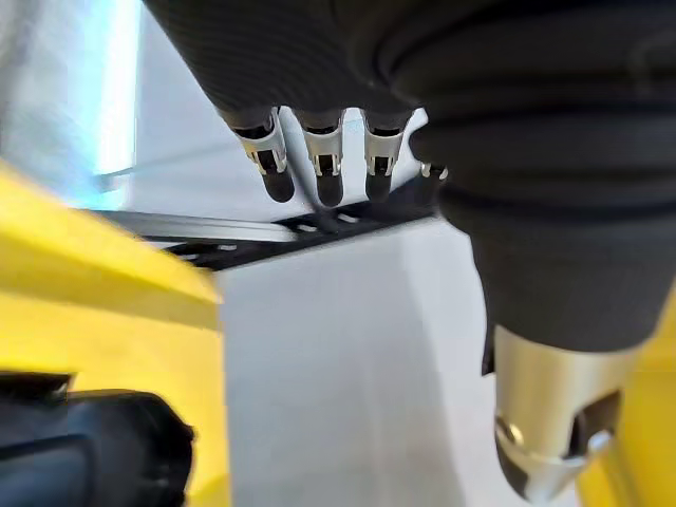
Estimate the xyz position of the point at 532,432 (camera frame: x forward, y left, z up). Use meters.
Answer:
(0.080, -0.045, -0.039)

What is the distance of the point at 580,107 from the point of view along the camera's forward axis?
0.047 meters

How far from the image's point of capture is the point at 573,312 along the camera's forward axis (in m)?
0.061

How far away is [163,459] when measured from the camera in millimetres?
88

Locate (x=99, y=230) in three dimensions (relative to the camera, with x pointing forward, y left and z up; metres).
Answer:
(0.173, 0.128, 0.022)

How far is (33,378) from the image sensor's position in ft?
0.230

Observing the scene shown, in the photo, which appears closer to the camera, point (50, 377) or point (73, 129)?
point (50, 377)

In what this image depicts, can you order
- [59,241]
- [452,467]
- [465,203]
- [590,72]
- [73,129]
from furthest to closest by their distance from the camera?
[73,129] > [452,467] > [59,241] > [465,203] > [590,72]

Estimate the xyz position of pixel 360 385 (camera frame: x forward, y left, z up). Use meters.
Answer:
(0.627, -0.030, -0.214)

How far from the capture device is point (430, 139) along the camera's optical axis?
0.067 m

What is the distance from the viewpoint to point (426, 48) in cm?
5.5

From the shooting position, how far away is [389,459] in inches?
22.88

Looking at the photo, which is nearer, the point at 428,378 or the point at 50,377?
the point at 50,377

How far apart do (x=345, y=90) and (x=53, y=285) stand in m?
0.164

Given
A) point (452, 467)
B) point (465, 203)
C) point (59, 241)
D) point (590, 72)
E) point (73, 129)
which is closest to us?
point (590, 72)

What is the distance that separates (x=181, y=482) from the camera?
0.089 metres

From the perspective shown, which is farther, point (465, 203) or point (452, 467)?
point (452, 467)

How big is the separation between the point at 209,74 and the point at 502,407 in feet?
0.366

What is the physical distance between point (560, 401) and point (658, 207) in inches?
1.78

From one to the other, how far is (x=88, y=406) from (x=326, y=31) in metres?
0.092

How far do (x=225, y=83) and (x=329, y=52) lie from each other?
0.030 meters

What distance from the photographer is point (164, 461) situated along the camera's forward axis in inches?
3.48

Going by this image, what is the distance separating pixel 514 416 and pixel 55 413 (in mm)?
100
